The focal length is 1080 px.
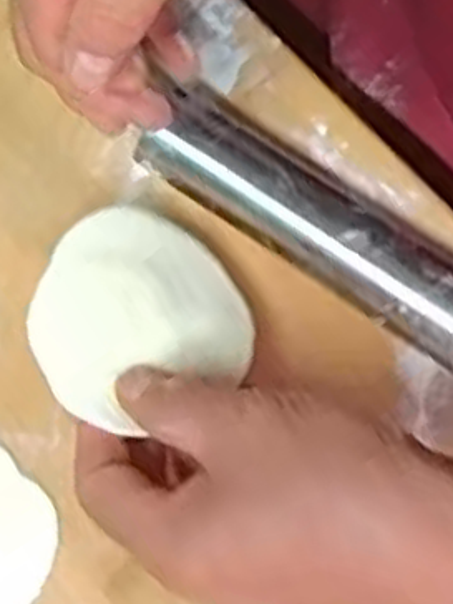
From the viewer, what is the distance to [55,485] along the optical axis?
442 mm

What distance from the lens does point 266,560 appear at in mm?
347

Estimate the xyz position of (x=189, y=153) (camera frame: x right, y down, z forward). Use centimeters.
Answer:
(-1.5, -6.0, 43.3)

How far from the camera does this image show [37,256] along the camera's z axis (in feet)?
1.505

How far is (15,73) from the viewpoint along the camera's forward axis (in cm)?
46.5

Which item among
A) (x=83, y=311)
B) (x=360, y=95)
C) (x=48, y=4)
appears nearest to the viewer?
(x=48, y=4)

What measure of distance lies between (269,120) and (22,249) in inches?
4.78

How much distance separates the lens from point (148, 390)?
0.392 meters

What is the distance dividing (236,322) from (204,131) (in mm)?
78

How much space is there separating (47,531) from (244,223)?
14.6 cm

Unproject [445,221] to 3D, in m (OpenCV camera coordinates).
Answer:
(0.094, -0.035, 0.471)

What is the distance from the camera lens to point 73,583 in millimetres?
439

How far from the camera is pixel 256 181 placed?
1.422 feet

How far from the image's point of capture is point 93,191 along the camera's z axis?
0.464 m

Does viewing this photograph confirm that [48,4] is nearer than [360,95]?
Yes

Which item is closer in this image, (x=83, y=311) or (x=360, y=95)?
(x=83, y=311)

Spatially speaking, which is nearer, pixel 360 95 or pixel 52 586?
pixel 52 586

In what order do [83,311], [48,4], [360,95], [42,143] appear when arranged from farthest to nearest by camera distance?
[360,95]
[42,143]
[83,311]
[48,4]

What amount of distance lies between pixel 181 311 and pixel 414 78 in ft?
0.743

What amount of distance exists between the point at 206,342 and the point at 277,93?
126 mm

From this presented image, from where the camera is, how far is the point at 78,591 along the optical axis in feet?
1.440

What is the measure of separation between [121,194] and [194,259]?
0.059m

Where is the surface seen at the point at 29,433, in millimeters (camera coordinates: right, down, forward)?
(-80, 53, 445)
